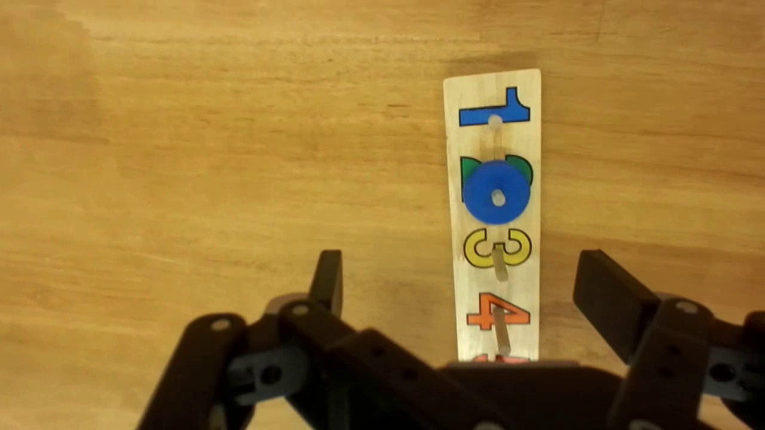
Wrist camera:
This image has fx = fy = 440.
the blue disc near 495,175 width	4cm.
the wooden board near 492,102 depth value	25cm.
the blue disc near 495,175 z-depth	25cm.
